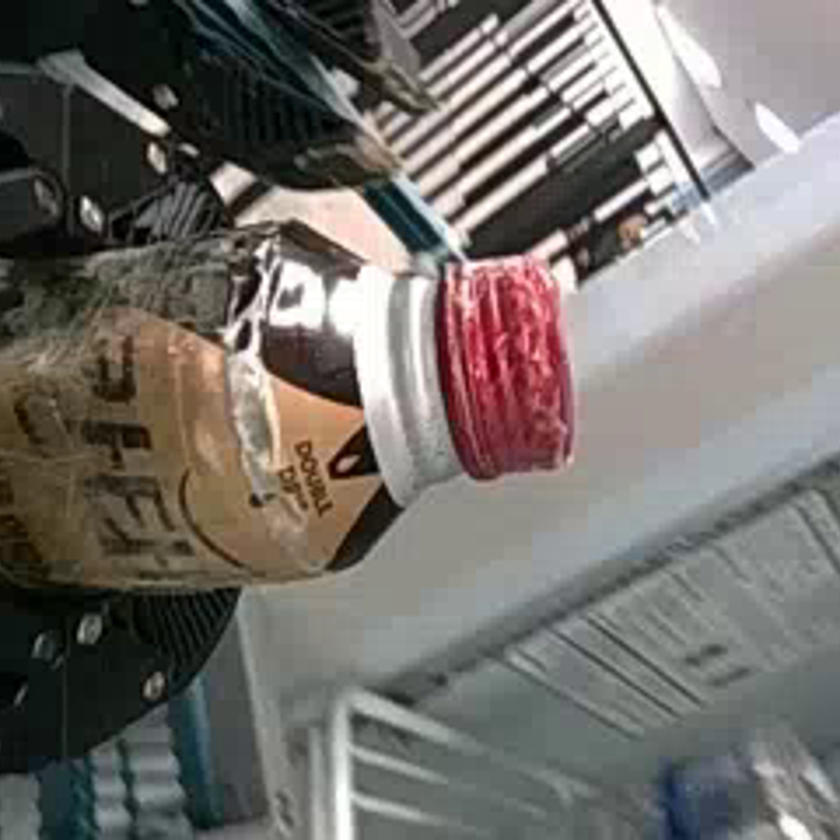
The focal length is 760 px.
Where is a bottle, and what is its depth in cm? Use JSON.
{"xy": [173, 414], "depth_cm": 11.2}
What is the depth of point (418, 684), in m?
0.309
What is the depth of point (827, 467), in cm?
26.2
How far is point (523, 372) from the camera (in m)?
0.114
